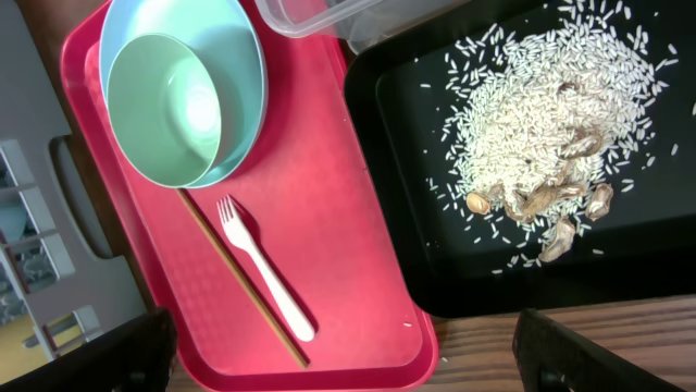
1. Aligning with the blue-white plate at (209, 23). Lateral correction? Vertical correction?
Left 0.115 meters / up 0.080 meters.
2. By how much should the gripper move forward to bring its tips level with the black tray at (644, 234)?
~0.119 meters.
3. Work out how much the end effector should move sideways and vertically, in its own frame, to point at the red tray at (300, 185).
Left 0.039 meters / down 0.047 meters.
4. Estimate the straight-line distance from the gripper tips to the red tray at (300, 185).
~0.216 meters.
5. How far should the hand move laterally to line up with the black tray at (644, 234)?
Right 0.187 meters.
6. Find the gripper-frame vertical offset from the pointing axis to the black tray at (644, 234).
Down 0.042 meters.
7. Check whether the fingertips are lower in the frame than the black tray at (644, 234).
Yes.
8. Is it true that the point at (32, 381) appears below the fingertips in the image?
Yes.
